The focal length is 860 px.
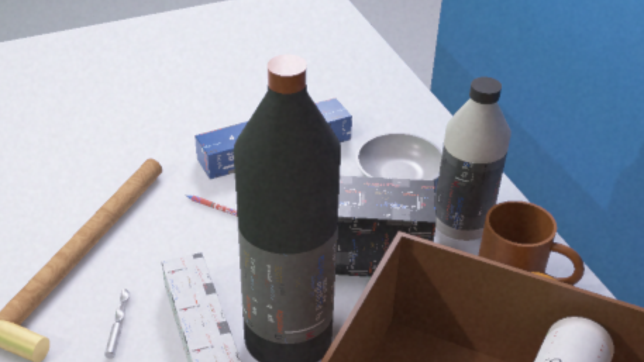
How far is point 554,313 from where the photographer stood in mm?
771

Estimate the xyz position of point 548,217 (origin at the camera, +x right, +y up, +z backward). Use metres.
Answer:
(0.227, -0.038, -0.888)

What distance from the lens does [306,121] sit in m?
0.668

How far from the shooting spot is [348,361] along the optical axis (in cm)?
74.4

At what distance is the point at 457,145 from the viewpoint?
89.9 centimetres

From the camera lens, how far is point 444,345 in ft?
2.772

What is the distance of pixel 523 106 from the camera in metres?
1.402

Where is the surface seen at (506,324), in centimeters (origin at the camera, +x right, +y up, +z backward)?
(16.9, -13.3, -80.3)

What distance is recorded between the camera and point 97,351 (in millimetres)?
829

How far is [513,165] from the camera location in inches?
57.76

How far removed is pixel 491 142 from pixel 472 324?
7.41 inches
